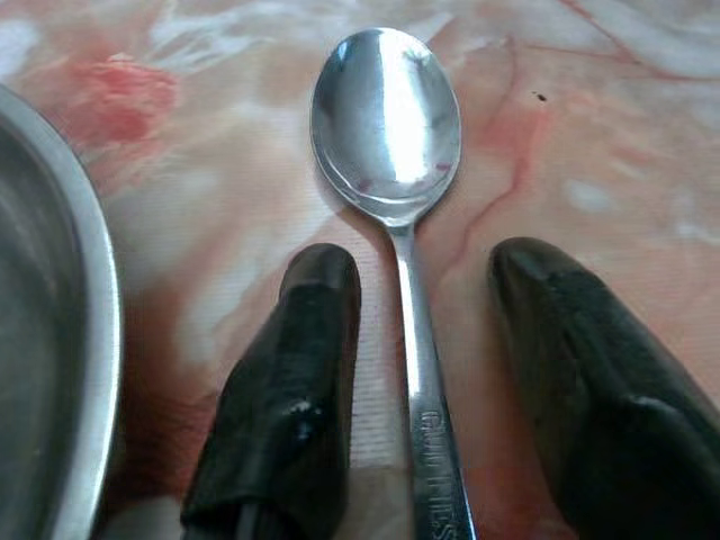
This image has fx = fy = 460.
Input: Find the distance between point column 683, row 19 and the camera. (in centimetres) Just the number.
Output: 18.0
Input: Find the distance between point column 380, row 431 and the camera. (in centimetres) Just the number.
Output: 9.0
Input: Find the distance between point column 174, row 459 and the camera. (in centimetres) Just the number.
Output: 8.6
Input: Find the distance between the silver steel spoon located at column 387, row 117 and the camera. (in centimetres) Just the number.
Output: 12.2
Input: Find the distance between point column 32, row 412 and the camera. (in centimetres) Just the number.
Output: 8.8
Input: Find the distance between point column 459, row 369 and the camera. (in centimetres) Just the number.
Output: 9.7
